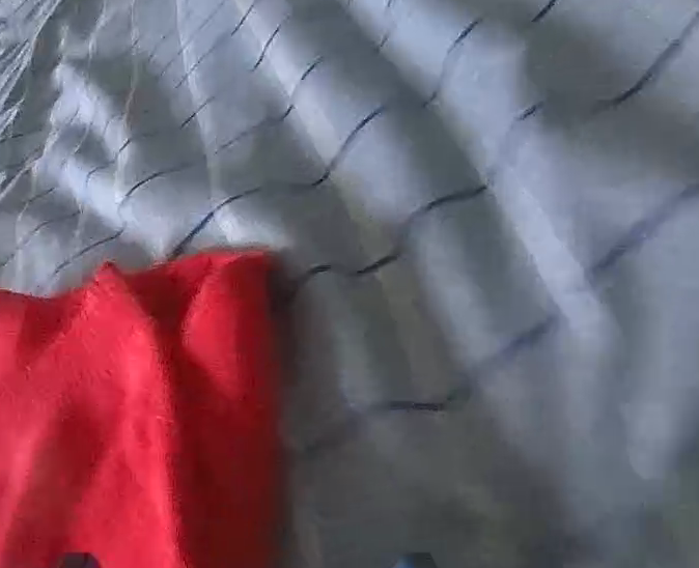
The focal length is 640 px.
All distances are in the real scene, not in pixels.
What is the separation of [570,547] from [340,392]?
75 mm

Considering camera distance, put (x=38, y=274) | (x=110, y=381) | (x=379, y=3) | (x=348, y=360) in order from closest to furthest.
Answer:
(x=348, y=360) < (x=110, y=381) < (x=379, y=3) < (x=38, y=274)

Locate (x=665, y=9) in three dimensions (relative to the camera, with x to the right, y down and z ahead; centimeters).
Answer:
(10.3, -9.1, 17.4)

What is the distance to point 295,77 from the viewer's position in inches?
10.31

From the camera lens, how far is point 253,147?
0.253 metres

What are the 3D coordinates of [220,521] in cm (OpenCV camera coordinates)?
(-3.2, 6.0, 15.2)

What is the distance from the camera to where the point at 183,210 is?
252 millimetres

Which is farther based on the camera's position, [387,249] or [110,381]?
[110,381]

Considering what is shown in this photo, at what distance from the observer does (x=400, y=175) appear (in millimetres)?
200

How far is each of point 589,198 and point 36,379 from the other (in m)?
0.212

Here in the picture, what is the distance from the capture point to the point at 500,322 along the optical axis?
15.5 centimetres

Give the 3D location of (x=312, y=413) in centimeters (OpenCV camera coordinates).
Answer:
(-1.0, 3.4, 16.8)

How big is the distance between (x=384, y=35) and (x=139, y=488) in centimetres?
18.8

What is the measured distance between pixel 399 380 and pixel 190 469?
60 millimetres

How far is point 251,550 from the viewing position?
0.149 meters

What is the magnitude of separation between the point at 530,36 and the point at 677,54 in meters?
0.051

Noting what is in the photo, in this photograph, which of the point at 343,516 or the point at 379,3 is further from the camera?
the point at 379,3

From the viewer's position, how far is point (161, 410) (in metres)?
0.172

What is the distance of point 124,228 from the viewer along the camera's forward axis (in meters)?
0.268

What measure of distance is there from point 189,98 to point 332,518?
24.2cm

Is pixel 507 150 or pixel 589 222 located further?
pixel 507 150

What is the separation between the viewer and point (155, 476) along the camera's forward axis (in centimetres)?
16.4

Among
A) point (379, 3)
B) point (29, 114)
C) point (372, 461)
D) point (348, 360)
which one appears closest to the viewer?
point (372, 461)
